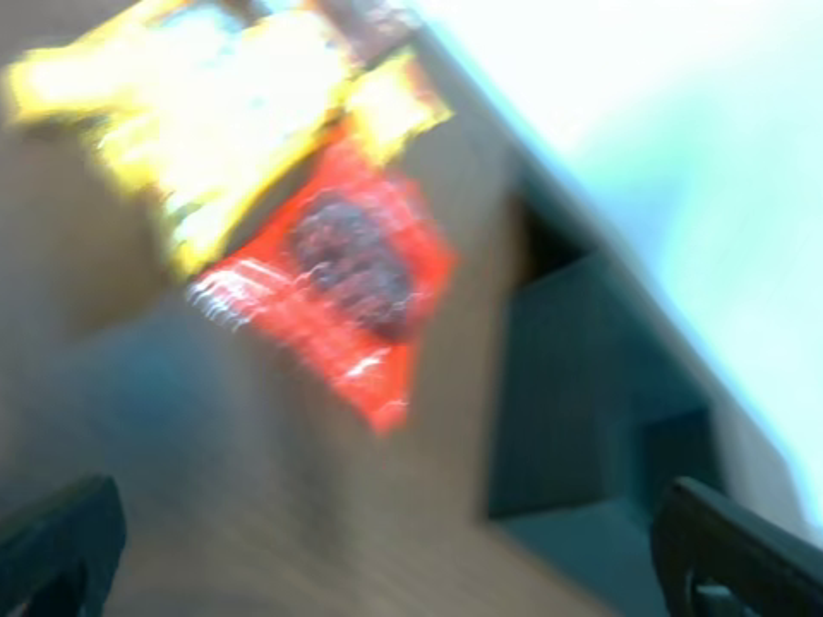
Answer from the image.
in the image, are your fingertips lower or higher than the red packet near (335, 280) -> Lower.
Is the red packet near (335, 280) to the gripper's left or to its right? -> Left.
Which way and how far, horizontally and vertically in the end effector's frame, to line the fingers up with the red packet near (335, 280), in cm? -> Left by 2 cm / down by 3 cm.
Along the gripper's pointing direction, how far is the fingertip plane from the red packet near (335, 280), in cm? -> About 17 cm.
